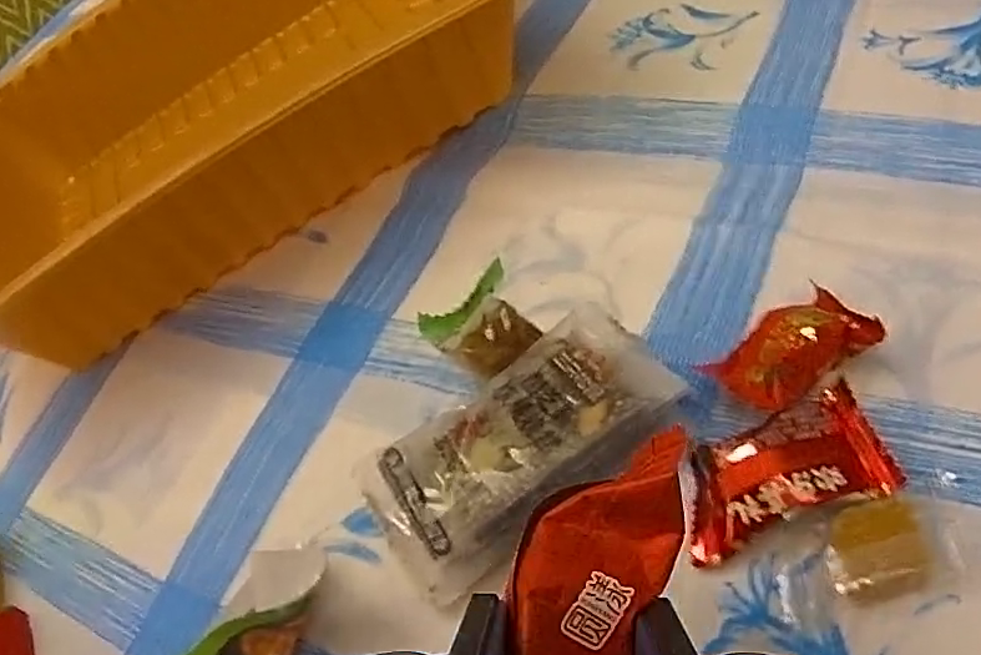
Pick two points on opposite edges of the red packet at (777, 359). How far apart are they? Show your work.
True size ≈ 3.9 cm
Edge pixels: (730, 392), (850, 308)
Apparent size = √((850 - 730)² + (392 - 308)²) = 146 px
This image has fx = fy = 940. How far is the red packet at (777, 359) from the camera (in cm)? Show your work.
Distance = focal length · true size / apparent size = 940 · 3.9 / 146 = 25.1 cm
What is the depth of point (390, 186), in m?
0.351
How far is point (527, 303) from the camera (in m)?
0.296
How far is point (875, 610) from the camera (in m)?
0.207
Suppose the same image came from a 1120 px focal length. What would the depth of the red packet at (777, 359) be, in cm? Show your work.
Distance = focal length · true size / apparent size = 1120 · 3.9 / 146 = 29.9 cm
